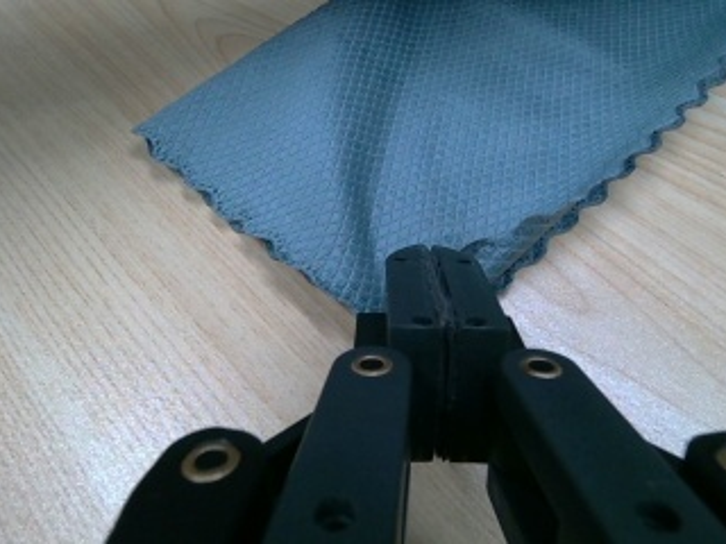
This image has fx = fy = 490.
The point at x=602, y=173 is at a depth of 13.2 centimetres.
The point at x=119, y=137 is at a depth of 15.7 centimetres.
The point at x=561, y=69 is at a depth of 15.4 centimetres.
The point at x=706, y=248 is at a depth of 11.9 centimetres.
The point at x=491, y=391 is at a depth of 7.4 centimetres.
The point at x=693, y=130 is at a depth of 14.0 centimetres.
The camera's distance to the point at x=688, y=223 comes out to 12.4 centimetres.
